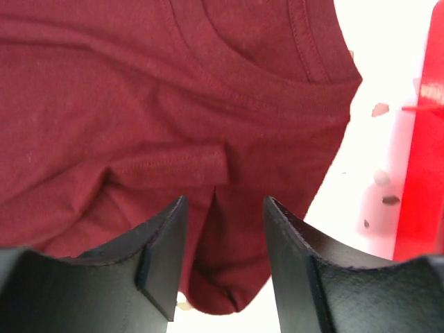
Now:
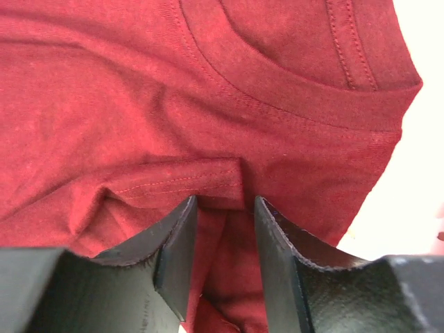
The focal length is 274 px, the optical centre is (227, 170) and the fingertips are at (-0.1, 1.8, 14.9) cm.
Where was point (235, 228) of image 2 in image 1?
[222, 203]
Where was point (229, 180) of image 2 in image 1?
[216, 160]
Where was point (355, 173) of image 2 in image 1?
[318, 150]
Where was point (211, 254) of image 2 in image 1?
[201, 227]
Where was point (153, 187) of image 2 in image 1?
[151, 168]
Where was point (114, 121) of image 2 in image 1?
[114, 113]
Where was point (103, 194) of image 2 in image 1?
[102, 178]
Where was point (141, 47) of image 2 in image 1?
[141, 50]
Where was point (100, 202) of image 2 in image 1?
[101, 186]
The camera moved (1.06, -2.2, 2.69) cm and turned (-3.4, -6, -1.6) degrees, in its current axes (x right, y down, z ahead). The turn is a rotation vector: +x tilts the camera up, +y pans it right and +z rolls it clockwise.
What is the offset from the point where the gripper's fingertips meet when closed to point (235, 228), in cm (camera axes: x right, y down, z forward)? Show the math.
Same point in image 1: (222, 203)
Lens distortion: small
With the camera's turn undone = (222, 203) rotated by (3.4, 6, 1.6) degrees = (250, 187)
Parallax in y = 187 − 228 = -41 px
Pixels from centre = 187 − 170 = 17 px
Depth = (focal length × move down − pixels from centre × move ahead) ÷ parallax = (274 × (-2.2) − 17 × 2.69) ÷ (-41) = (-602.8 − 45.73) ÷ (-41) = -648.53 ÷ (-41) = 15.8 cm
Right of the camera = (x − centre x) × depth ÷ focal length = (235 − 227) × 15.8 ÷ 274 = 0.5 cm
Down from the camera = (y − centre y) × depth ÷ focal length = (228 − 170) × 15.8 ÷ 274 = 3.3 cm
Offset = (right, down, depth) − fingertips = (0.5, 3.3, 15.8) − (-0.1, 1.8, 14.9) = (0.6, 1.5, 0.9) cm
Would closing now pinch that exact spot? maybe
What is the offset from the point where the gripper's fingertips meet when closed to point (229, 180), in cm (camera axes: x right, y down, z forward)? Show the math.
Same point in image 1: (216, 160)
Lens distortion: small
With the camera's turn undone = (216, 160) rotated by (3.4, 6, 1.6) degrees = (245, 144)
Parallax in y = 144 − 180 = -36 px
Pixels from centre = 144 − 170 = -26 px
Depth = (focal length × move down − pixels from centre × move ahead) ÷ parallax = (274 × (-2.2) − (-26) × 2.69) ÷ (-36) = (-602.8 − (-69.94)) ÷ (-36) = -532.86 ÷ (-36) = 14.8 cm
Right of the camera = (x − centre x) × depth ÷ focal length = (229 − 227) × 14.8 ÷ 274 = 0.1 cm
Down from the camera = (y − centre y) × depth ÷ focal length = (180 − 170) × 14.8 ÷ 274 = 0.5 cm
Offset = (right, down, depth) − fingertips = (0.1, 0.5, 14.8) − (-0.1, 1.8, 14.9) = (0.2, -1.3, -0.1) cm
Would closing now pinch that exact spot? maybe
